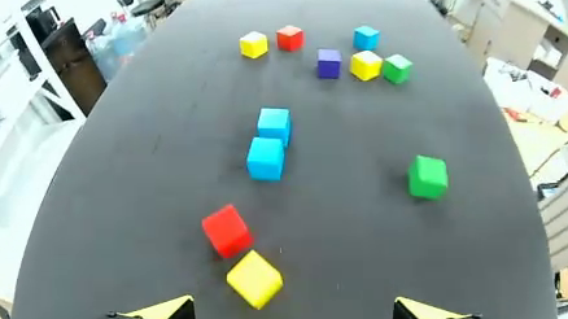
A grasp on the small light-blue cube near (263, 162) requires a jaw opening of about 3cm.
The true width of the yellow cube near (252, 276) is 4cm.
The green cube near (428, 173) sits 24cm from the camera.
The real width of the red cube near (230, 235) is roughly 3cm.
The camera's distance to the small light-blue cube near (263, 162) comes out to 26cm.
